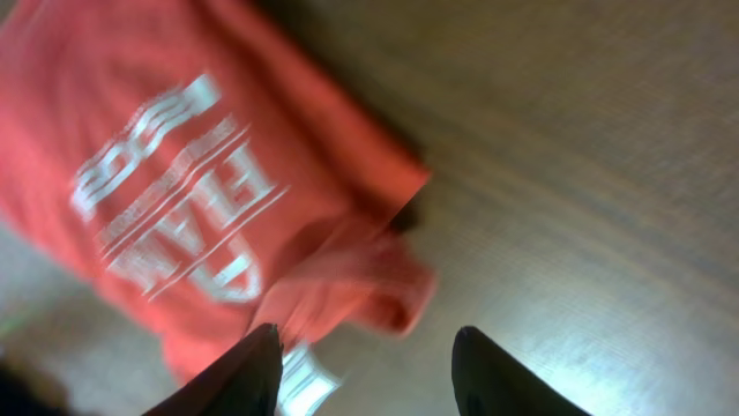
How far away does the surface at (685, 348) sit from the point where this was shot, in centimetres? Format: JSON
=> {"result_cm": 17.2}
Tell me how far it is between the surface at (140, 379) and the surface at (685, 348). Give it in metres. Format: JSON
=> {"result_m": 0.337}
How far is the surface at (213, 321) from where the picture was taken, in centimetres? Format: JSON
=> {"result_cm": 19.5}
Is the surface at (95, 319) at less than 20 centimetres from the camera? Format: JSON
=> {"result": false}
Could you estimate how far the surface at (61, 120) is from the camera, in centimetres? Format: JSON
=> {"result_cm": 17.9}
